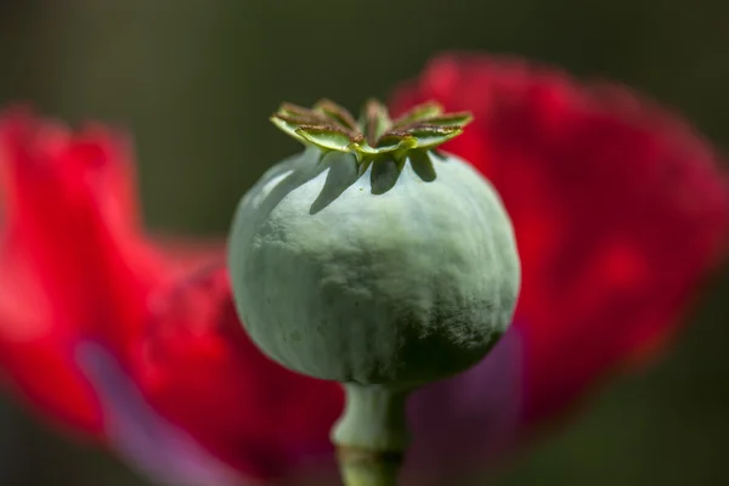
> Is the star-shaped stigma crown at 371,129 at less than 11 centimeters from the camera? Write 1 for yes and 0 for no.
0
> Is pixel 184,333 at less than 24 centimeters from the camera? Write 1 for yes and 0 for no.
0
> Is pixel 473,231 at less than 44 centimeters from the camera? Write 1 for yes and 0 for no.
1
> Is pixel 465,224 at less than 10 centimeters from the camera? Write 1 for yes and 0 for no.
0
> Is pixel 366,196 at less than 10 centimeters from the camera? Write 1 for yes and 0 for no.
0
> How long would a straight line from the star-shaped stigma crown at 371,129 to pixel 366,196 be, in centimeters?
approx. 2 centimeters
